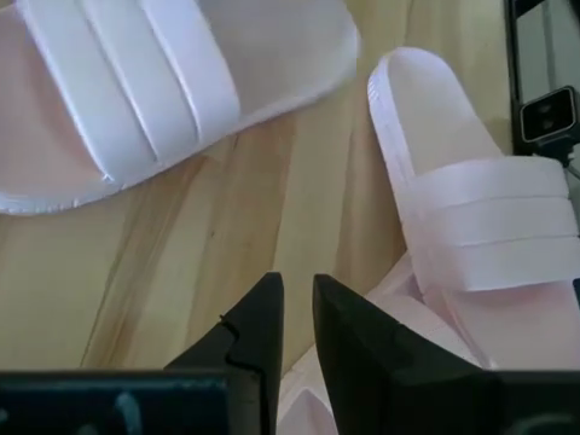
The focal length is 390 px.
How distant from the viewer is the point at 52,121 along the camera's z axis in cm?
18.5

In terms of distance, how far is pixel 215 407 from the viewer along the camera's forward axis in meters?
0.034

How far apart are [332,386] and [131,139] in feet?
0.452

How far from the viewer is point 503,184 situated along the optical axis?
0.226 metres

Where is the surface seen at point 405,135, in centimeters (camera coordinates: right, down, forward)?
(7.8, -5.6, 27.4)

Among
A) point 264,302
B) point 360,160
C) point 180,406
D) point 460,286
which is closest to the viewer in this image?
point 180,406

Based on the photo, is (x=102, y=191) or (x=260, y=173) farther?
(x=260, y=173)

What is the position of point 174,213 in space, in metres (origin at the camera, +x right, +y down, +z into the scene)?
(-0.066, -0.002, 0.218)

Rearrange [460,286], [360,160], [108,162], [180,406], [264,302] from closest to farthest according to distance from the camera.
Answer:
[180,406] → [264,302] → [108,162] → [460,286] → [360,160]

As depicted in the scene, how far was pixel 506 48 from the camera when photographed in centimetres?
45.3

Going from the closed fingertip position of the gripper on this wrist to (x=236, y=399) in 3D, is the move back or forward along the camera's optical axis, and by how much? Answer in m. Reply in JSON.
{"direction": "back", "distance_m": 0.075}

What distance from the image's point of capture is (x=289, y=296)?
0.237m

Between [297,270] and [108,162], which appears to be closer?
[108,162]

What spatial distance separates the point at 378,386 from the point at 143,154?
5.97 inches

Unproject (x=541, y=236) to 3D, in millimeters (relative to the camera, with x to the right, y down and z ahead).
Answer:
(139, 10, 225)

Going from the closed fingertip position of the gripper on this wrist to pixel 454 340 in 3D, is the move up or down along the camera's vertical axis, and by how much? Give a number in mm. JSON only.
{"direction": "down", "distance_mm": 41}

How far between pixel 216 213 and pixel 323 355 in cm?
15.0

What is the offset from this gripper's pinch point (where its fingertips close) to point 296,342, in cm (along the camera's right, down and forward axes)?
(0.1, 5.4, 12.2)

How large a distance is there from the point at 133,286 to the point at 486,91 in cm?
38.5

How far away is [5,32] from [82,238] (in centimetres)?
10.8

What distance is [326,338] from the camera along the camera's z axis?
0.295ft

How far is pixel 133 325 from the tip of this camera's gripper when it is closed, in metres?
0.118

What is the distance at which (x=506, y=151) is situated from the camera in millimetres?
393

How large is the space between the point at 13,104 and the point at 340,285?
181 millimetres

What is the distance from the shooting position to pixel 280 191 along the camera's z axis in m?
0.259

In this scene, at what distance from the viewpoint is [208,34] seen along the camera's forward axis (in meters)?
0.180

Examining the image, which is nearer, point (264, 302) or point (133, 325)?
point (264, 302)
